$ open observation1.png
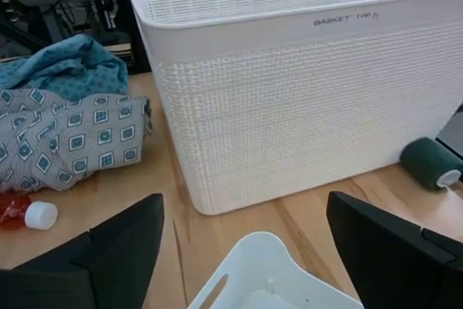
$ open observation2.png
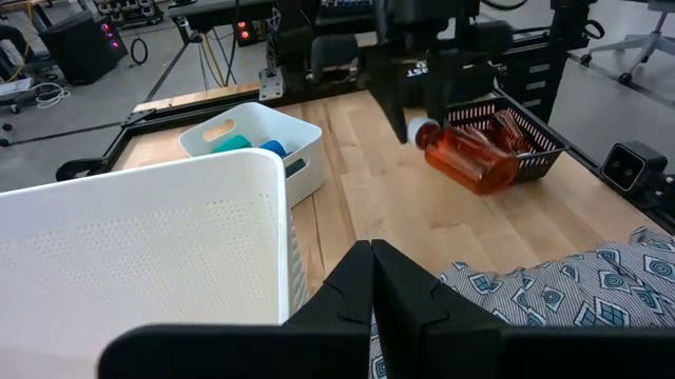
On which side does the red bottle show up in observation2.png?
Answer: Right
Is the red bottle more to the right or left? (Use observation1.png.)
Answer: Left
